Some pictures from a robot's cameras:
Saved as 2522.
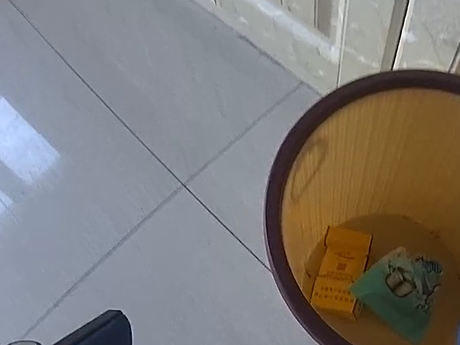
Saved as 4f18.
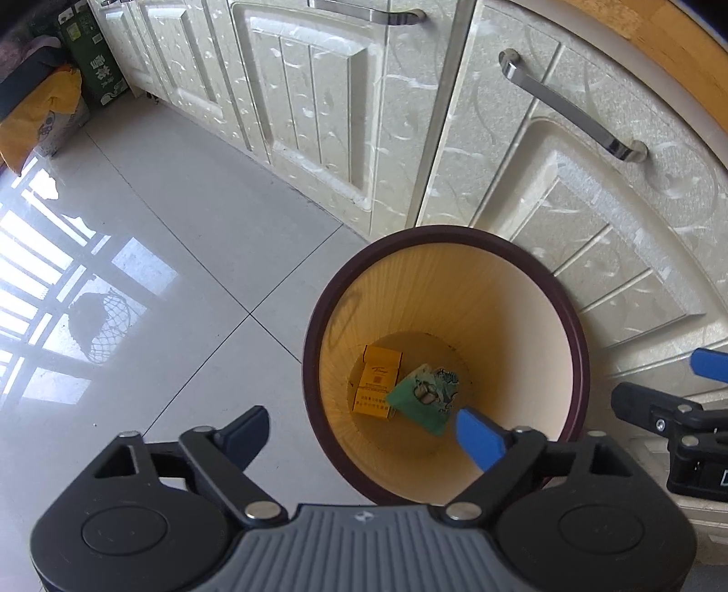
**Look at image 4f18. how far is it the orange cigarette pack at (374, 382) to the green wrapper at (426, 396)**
~3.0 inches

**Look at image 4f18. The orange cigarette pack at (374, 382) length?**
~3.9 inches

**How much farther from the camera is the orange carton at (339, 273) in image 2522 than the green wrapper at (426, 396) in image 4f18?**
4.4 inches

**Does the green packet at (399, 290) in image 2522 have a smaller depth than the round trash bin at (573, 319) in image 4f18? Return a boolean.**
false

